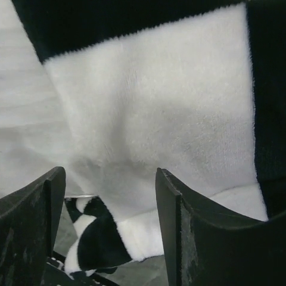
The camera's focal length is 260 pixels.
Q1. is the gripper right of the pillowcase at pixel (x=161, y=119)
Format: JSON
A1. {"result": false}

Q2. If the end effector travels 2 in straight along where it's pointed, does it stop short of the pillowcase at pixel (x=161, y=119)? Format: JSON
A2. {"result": false}

